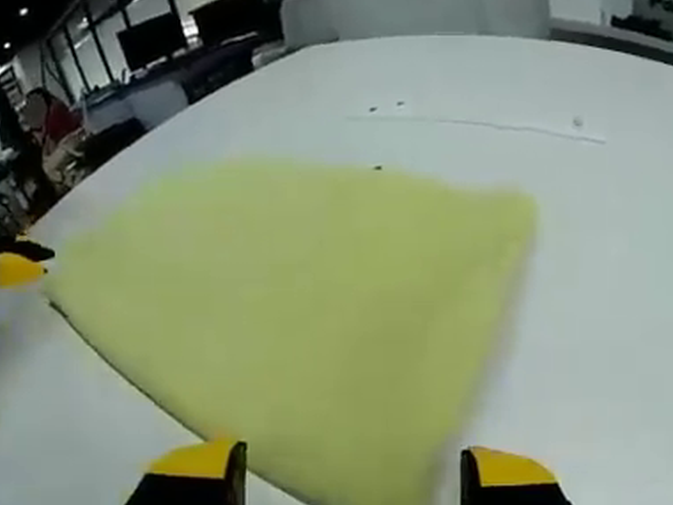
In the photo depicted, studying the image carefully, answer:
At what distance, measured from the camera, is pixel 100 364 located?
0.653 feet

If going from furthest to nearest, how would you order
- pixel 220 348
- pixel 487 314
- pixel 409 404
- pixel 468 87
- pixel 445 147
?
pixel 468 87, pixel 445 147, pixel 220 348, pixel 487 314, pixel 409 404

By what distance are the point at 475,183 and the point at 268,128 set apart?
0.287m

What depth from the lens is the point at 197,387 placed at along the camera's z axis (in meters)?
0.169

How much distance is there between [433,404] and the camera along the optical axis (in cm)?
13.7

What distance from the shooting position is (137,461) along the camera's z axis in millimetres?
143

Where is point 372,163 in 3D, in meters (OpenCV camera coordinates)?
(0.031, -0.075, 0.310)

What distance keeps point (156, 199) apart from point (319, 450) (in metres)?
0.321

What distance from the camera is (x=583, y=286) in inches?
6.58

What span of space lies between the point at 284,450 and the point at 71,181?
3.528 metres

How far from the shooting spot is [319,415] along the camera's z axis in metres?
0.145

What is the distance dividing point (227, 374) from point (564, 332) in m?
0.164

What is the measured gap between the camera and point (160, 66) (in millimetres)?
2313

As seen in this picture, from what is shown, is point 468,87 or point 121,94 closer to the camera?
point 468,87

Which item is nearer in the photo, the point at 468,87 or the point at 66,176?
the point at 468,87

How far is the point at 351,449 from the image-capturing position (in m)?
0.131

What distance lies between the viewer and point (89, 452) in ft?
0.491

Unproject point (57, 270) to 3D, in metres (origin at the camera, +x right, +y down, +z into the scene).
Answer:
(-0.289, 0.013, 0.309)

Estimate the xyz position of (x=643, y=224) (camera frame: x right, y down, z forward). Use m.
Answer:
(0.206, -0.024, 0.189)

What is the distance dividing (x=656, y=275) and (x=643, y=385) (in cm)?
7.8

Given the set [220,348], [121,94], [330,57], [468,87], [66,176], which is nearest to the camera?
[220,348]

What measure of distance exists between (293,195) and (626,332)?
24.4 centimetres

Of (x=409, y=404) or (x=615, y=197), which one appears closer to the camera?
(x=409, y=404)
